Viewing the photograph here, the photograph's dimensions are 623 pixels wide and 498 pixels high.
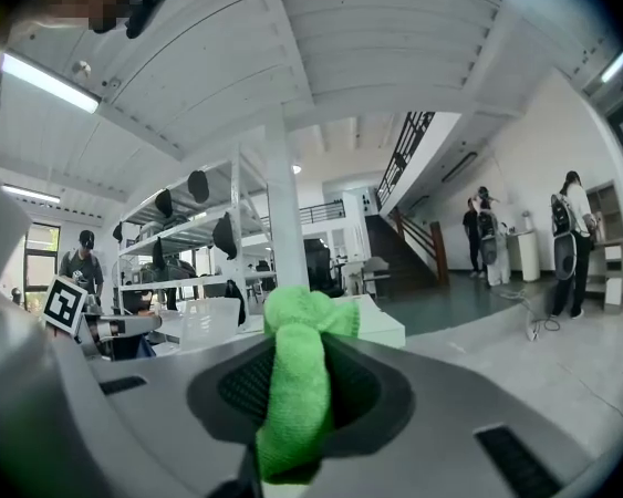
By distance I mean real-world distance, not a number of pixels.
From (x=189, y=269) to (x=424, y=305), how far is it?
9.580ft

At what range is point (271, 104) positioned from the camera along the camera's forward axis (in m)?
1.509

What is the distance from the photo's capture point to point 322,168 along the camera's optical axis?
20.864 feet

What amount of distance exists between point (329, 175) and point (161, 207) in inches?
245.43

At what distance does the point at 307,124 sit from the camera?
1647 mm

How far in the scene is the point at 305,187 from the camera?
21.570ft

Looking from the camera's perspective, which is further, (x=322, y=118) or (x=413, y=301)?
(x=413, y=301)

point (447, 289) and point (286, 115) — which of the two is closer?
point (286, 115)

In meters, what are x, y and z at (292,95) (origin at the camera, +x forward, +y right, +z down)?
(1.443, -0.200, -1.701)

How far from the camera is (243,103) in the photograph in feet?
4.613

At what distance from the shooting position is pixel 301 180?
6.559m

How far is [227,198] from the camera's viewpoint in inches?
60.90

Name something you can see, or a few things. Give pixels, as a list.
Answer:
- cloth (294, 408)

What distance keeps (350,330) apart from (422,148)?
380.8cm

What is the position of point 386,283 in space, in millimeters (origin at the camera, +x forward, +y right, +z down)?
(2918, 1406, 651)

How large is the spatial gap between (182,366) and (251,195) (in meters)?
1.757

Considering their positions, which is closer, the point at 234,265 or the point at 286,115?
the point at 234,265

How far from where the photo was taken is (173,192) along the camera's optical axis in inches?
45.85
